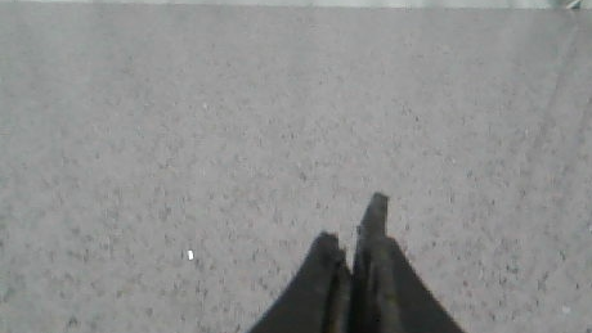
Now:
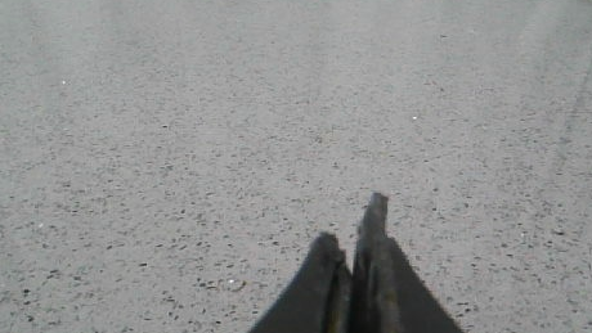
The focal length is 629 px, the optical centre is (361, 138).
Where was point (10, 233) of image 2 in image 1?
[31, 279]
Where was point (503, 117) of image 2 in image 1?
[472, 145]
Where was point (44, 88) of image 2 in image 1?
[46, 122]
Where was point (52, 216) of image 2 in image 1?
[66, 261]
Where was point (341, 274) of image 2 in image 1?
on the gripper
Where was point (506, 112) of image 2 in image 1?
[475, 139]
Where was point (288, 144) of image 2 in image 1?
[276, 179]
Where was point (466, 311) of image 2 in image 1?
out of view
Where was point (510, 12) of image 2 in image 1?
[485, 23]
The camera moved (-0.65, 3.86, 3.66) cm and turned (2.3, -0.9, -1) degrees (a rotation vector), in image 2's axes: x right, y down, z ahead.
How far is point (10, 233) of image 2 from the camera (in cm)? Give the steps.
Same point in image 1: (31, 279)
Lens distortion: small
With the camera's turn undone = (31, 279) rotated by (-2.3, 0.9, 1) degrees = (38, 299)
Disparity in y = 299 - 233 = 66 px
Pixels from centre = 299 - 138 = 161 px
Depth = (focal length * move down - pixels from centre * move ahead) / disparity = (629 * 3.86 - 161 * 3.66) / 66 = (2427.94 - 589.26) / 66 = 1838.68 / 66 = 27.9 cm
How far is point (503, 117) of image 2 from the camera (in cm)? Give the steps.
Same point in image 1: (472, 145)
Lens distortion: small
With the camera's turn undone = (472, 145) rotated by (-2.3, 0.9, 1) degrees = (482, 172)
Disparity in y = 172 - 117 = 55 px
Pixels from centre = 172 - 138 = 34 px
Depth = (focal length * move down - pixels from centre * move ahead) / disparity = (629 * 3.86 - 34 * 3.66) / 55 = (2427.94 - 124.44) / 55 = 2303.5 / 55 = 41.9 cm
